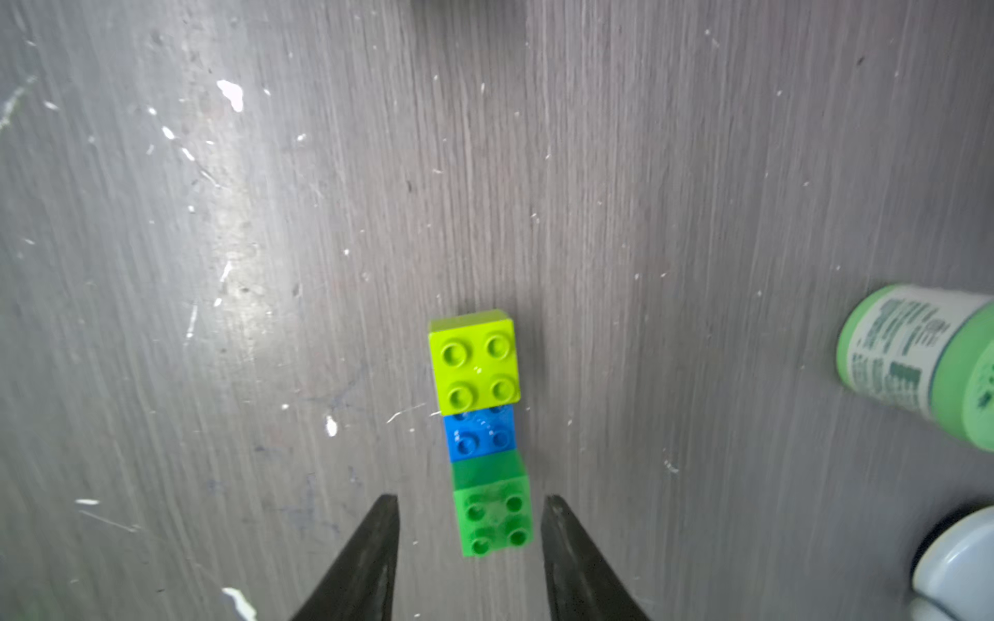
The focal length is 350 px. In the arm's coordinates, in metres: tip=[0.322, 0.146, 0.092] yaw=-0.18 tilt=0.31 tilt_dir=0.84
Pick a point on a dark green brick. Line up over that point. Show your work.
Dark green brick: at (494, 517)
Where the gripper would land: (461, 412)
Offset right in the image ~ 0.012 m
Offset up in the image ~ -0.037 m
Image right, in the arm's axes = (cos(yaw), sin(yaw)) = (cos(-0.18), sin(-0.18)) = (0.984, -0.179)
Image up, in the arm's axes = (-sin(yaw), cos(yaw)) = (0.179, 0.984)
Move = offset right * image right + offset up * image up = 0.012 * (0.984, -0.179) + (-0.037) * (0.179, 0.984) = (0.005, -0.039) m
Goal = tip + move = (0.322, 0.146) + (0.005, -0.039) = (0.327, 0.107) m
Distance to move = sqrt(0.005**2 + (-0.039)**2) = 0.039 m
Lined up before moving (within 0.02 m)? 0.039 >= 0.02, so no
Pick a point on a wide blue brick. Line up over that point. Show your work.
Wide blue brick: at (481, 434)
Where the gripper would land: (461, 412)
Offset right in the image ~ 0.009 m
Offset up in the image ~ -0.011 m
Image right, in the arm's axes = (cos(yaw), sin(yaw)) = (cos(-0.18), sin(-0.18)) = (0.984, -0.179)
Image up, in the arm's axes = (-sin(yaw), cos(yaw)) = (0.179, 0.984)
Move = offset right * image right + offset up * image up = 0.009 * (0.984, -0.179) + (-0.011) * (0.179, 0.984) = (0.007, -0.012) m
Goal = tip + move = (0.322, 0.146) + (0.007, -0.012) = (0.329, 0.134) m
Distance to move = sqrt(0.007**2 + (-0.012)**2) = 0.014 m
Lined up before moving (within 0.02 m)? 0.014 < 0.02, so yes
